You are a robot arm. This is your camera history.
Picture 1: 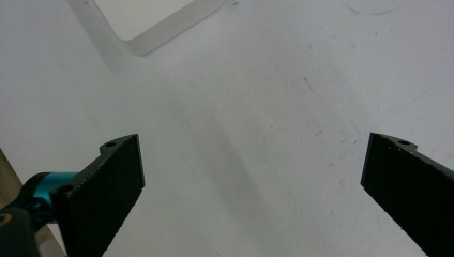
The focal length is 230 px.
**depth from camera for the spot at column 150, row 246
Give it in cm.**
18.1

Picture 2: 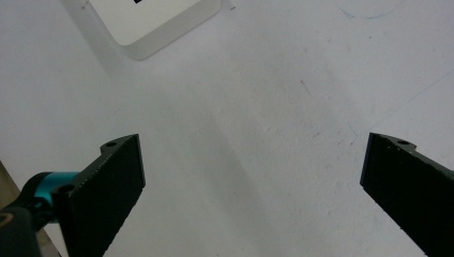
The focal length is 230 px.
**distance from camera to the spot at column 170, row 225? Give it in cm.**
18.2

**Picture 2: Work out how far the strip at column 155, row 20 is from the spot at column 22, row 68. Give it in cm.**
12.1

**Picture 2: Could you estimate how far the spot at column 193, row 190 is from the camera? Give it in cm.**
18.4

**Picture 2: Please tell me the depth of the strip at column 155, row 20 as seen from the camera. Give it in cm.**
16.2

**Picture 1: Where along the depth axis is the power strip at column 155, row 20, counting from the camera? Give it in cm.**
16.1

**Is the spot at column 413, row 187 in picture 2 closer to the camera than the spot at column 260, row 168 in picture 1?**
yes

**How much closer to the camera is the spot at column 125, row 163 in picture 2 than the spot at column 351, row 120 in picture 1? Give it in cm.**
10.0

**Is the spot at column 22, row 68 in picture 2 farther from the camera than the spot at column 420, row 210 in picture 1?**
yes

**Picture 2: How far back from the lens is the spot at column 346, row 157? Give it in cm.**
18.7

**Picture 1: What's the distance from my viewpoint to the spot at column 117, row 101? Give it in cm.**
18.6

